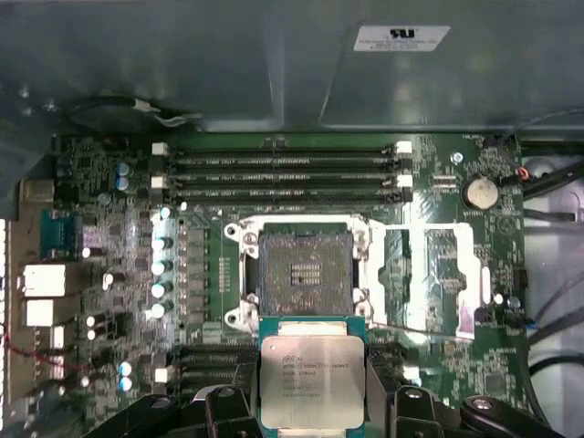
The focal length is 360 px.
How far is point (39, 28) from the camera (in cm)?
12.0
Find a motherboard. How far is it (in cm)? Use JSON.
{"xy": [100, 183], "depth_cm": 23.2}
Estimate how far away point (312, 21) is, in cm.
11.6
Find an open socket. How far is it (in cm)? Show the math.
Pixel: (306, 274)
Endpoints: (257, 270), (352, 270)
Apparent span = 352 - 257 = 95 px
Real span ≈ 6.0 cm
Distance = focal length × real span / apparent span = 360 × 6.0 / 95 = 22.7 cm
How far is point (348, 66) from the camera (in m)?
0.146
